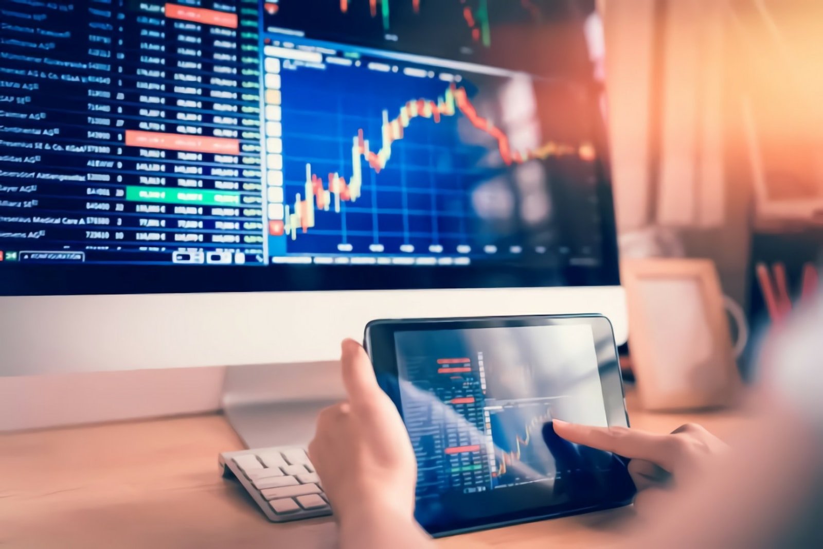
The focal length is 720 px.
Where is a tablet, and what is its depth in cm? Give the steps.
Position in the image: (504, 414)
Endpoints: (368, 350), (632, 483)
Apparent size = sqrt((632 - 368)**2 + (483 - 350)**2) = 296 px
True size ~ 23.1 cm
Distance from the camera = focal length * true size / apparent size = 720 * 23.1 / 296 = 56.2 cm
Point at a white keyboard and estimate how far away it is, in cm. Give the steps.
Position in the image: (278, 481)
Endpoints: (223, 452), (331, 510)
Apparent size = sqrt((331 - 223)**2 + (510 - 452)**2) = 123 px
True size ~ 9.7 cm
Distance from the camera = focal length * true size / apparent size = 720 * 9.7 / 123 = 56.8 cm
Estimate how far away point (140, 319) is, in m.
0.62
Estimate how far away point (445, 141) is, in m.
0.79
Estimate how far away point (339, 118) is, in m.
0.73
